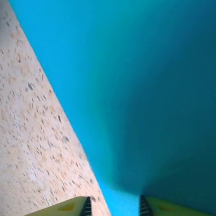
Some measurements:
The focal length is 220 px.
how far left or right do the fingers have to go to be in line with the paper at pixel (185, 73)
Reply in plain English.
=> It's 2.0 centimetres right.
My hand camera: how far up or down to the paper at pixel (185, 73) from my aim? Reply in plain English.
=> Moving 5.8 centimetres up aligns it.
